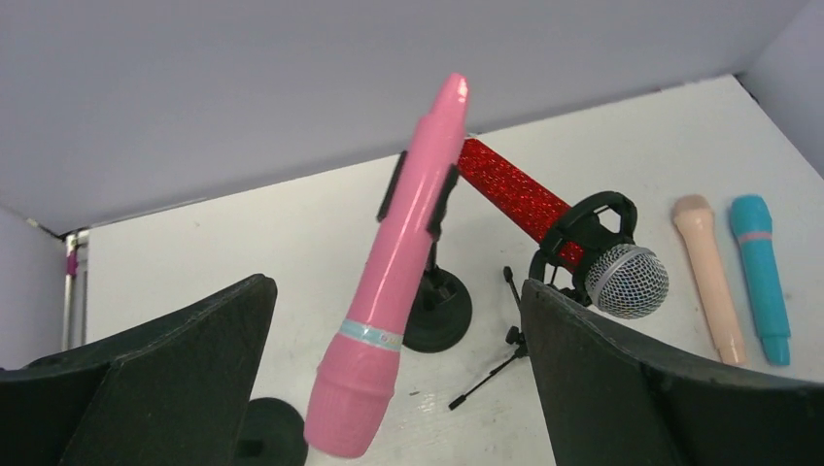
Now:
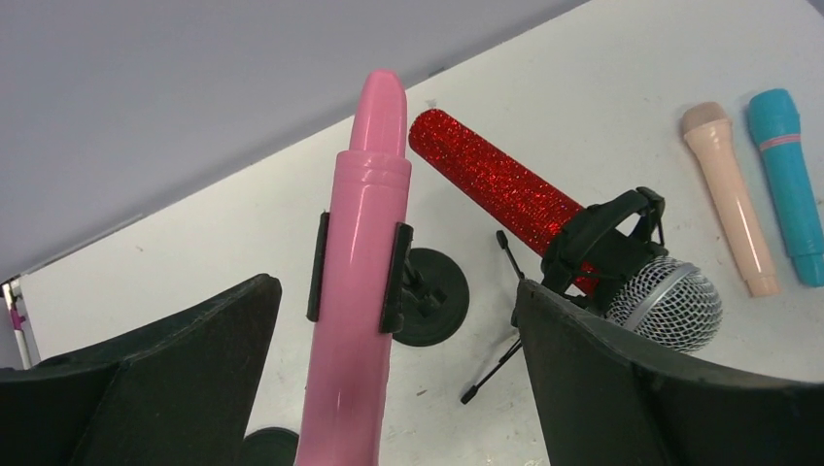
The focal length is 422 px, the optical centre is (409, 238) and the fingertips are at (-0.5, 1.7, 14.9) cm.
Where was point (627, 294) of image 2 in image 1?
[600, 262]
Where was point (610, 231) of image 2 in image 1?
[590, 214]
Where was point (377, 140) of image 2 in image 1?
[449, 111]
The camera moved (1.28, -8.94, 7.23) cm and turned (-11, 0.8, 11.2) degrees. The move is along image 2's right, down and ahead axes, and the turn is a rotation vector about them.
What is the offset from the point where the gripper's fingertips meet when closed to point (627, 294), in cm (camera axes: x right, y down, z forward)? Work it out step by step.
In image 1: (600, 262)
Lens distortion: small
Corrected for the turn = (600, 262) rotated by (11, -0.8, -11.2) degrees = (589, 144)
Parallax in y = 144 - 294 = -150 px
Pixels from centre = 144 - 238 = -94 px
Depth = (focal length * move down - pixels from centre * move ahead) / parallax = (422 * (-8.94) - (-94) * 7.23) / (-150) = (-3772.68 - (-679.62)) / (-150) = -3093.06 / (-150) = 20.6 cm
Right of the camera = (x - centre x) * depth / focal length = (627 - 409) * 20.6 / 422 = 10.6 cm
Down from the camera = (y - centre y) * depth / focal length = (294 - 238) * 20.6 / 422 = 2.7 cm
Offset = (right, down, depth) - fingertips = (10.6, 2.7, 20.6) - (-0.5, 1.7, 14.9) = (11.1, 1.0, 5.7) cm
Between the fingers? no
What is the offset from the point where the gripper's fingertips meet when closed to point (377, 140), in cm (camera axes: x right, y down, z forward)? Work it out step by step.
In image 1: (449, 111)
Lens distortion: small
Corrected for the turn = (449, 111) rotated by (11, -0.8, -11.2) degrees = (410, 11)
Parallax in y = 11 - 140 = -129 px
Pixels from centre = 11 - 238 = -227 px
Depth = (focal length * move down - pixels from centre * move ahead) / parallax = (422 * (-8.94) - (-227) * 7.23) / (-129) = (-3772.68 - (-1641.21)) / (-129) = -2131.47 / (-129) = 16.5 cm
Right of the camera = (x - centre x) * depth / focal length = (377 - 409) * 16.5 / 422 = -1.3 cm
Down from the camera = (y - centre y) * depth / focal length = (140 - 238) * 16.5 / 422 = -3.8 cm
Offset = (right, down, depth) - fingertips = (-1.3, -3.8, 16.5) - (-0.5, 1.7, 14.9) = (-0.8, -5.5, 1.6) cm
Between the fingers? no
